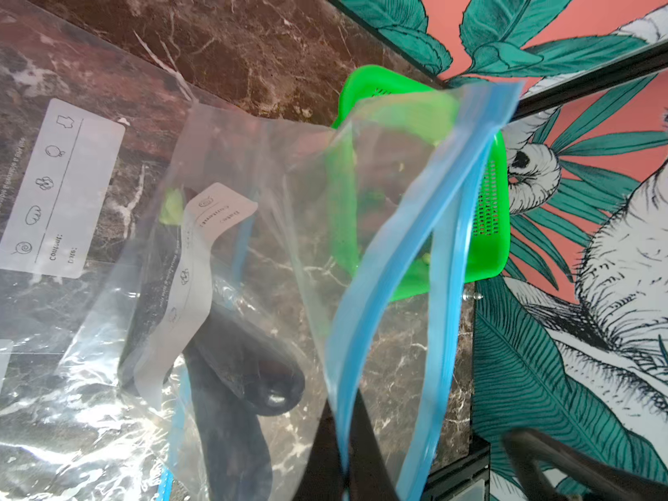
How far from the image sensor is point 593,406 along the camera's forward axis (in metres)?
0.49

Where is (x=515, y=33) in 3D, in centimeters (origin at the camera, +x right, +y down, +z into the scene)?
(32.5, -36.4, 47.9)

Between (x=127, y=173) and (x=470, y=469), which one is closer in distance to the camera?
(x=127, y=173)

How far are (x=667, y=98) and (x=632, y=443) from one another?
1.823ft

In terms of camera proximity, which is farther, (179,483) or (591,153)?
(591,153)

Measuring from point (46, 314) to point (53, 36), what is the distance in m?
0.23

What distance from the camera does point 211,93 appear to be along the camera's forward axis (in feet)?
1.05

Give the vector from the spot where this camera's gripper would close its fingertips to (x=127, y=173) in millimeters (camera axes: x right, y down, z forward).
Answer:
(-203, -118, 182)

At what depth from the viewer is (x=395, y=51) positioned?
19.74 inches

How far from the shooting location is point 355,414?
0.263 ft

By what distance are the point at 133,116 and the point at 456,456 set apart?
73.6 cm

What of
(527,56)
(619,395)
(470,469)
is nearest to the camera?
(619,395)

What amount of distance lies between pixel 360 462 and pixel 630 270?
661 mm

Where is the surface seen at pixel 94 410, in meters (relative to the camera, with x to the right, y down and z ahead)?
(-0.215, 0.135, 0.265)

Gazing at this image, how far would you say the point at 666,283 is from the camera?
0.44 m

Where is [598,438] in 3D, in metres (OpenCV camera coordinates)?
(0.468, 0.310, 0.485)

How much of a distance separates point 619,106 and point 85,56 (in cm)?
82.7

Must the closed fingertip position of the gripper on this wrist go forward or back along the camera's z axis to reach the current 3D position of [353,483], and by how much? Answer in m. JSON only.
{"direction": "back", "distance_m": 0.035}

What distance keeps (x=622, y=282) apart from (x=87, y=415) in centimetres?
77.2

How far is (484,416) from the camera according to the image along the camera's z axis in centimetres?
64.9

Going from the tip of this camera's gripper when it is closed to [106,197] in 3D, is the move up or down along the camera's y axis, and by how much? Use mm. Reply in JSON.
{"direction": "up", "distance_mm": 95}

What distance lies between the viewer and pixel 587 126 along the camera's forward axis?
0.55m

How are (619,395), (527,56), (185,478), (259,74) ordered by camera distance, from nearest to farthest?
(185,478) → (259,74) → (619,395) → (527,56)

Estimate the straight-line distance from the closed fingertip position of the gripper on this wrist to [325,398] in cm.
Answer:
25.1

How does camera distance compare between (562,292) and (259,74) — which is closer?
(259,74)

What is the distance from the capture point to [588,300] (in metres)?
0.52

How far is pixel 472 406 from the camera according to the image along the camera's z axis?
0.61m
